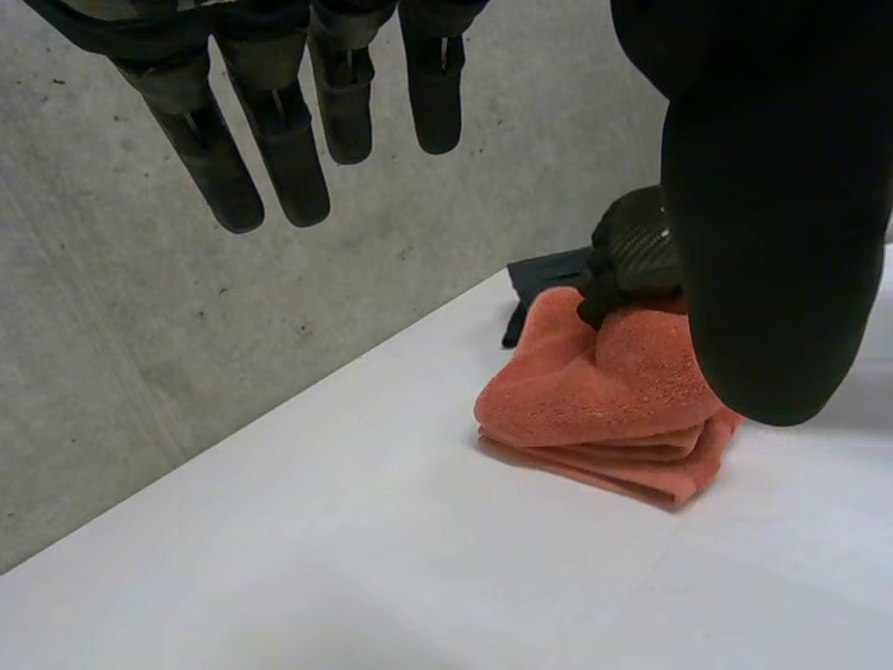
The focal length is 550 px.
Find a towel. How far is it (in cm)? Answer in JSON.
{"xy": [611, 408], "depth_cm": 36.2}
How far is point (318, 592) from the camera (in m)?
0.372
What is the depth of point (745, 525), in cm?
31.3
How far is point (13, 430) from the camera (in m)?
0.547
